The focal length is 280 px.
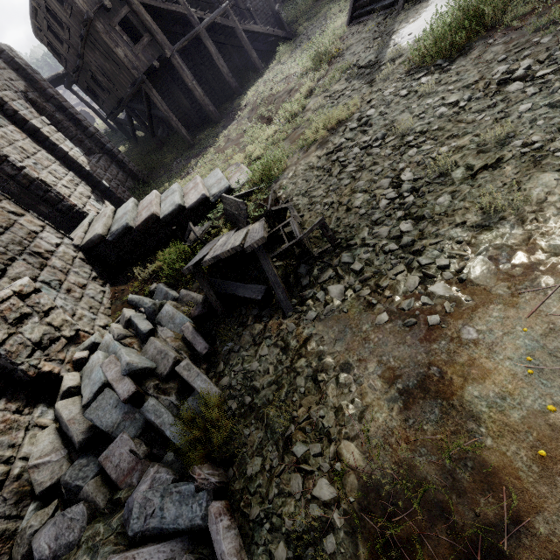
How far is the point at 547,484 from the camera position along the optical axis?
6.27ft

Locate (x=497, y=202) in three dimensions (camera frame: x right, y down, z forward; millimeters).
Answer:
(2548, -907, 3281)

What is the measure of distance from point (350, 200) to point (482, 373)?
3417 millimetres

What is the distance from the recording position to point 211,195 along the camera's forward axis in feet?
28.1

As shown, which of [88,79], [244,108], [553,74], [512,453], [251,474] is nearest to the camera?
[512,453]

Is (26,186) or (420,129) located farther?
(26,186)

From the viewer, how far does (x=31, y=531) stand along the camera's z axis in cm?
333

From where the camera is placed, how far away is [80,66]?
685 inches

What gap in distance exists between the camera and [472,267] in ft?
10.1

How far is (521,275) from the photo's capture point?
9.04 feet

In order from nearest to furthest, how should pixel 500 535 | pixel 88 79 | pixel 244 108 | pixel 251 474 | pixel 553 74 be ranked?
pixel 500 535 → pixel 251 474 → pixel 553 74 → pixel 244 108 → pixel 88 79

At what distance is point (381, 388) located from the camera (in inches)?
113

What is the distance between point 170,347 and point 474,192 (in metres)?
5.12

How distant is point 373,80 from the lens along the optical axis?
7.55 meters

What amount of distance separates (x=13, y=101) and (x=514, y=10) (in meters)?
14.3

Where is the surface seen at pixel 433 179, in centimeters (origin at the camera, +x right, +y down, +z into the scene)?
(229, -149, 417)

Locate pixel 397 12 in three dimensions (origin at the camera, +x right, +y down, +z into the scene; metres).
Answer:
(4.14, -9.40, 9.84)

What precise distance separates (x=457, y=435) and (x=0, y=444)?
5563 mm

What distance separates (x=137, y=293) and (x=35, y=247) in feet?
7.98

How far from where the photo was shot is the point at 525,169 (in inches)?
134

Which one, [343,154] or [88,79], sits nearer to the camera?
[343,154]

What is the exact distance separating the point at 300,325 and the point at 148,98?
17.9 metres
